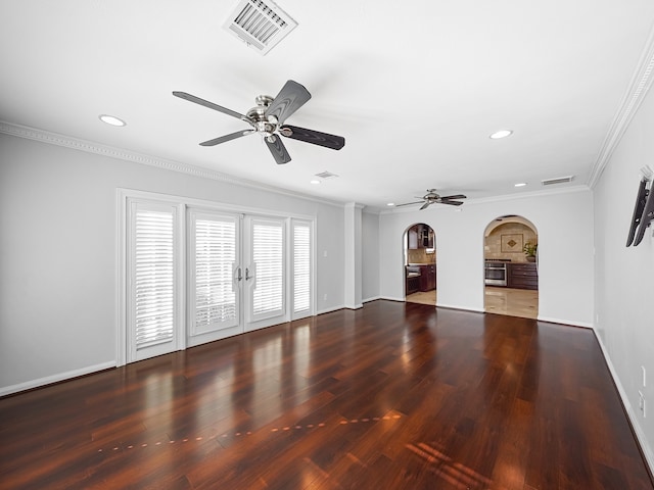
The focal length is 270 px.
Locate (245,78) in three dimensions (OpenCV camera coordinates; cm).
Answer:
(-54, -111, 179)

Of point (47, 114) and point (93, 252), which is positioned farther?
point (93, 252)

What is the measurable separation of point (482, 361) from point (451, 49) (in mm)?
3328

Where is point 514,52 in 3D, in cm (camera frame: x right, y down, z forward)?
(107, -110, 154)

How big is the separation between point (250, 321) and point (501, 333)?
4.15 metres

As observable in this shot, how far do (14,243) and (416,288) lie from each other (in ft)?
28.5

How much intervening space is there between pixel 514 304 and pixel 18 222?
872 cm

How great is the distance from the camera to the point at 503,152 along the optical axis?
10.3 feet

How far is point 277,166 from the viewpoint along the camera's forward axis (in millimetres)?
3676

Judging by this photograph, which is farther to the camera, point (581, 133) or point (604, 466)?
point (581, 133)

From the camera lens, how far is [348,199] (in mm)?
5957

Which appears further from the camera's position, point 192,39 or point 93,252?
point 93,252

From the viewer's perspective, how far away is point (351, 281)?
20.8 feet

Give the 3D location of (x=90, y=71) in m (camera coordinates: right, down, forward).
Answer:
(-1.53, -1.12, 1.74)

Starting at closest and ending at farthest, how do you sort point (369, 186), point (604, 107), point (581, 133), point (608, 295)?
1. point (604, 107)
2. point (581, 133)
3. point (608, 295)
4. point (369, 186)

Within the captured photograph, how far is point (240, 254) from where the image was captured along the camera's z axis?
441 cm

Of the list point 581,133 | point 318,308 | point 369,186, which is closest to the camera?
point 581,133

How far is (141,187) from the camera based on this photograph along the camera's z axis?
10.9ft

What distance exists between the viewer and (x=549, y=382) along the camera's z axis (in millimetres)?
2791

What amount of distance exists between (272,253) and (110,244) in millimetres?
2336

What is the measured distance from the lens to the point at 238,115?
1.79 meters

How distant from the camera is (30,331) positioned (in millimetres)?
2609

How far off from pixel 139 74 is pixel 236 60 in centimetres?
69
